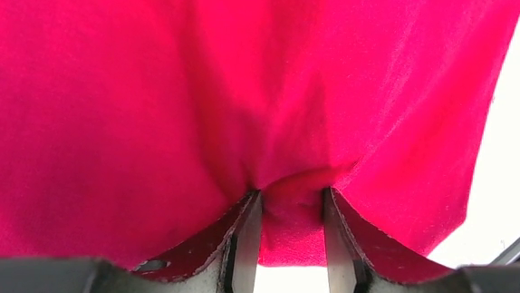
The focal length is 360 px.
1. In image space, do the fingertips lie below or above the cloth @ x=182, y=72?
below
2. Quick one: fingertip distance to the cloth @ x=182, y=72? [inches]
2.6 in
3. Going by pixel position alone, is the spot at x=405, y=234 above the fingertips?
no
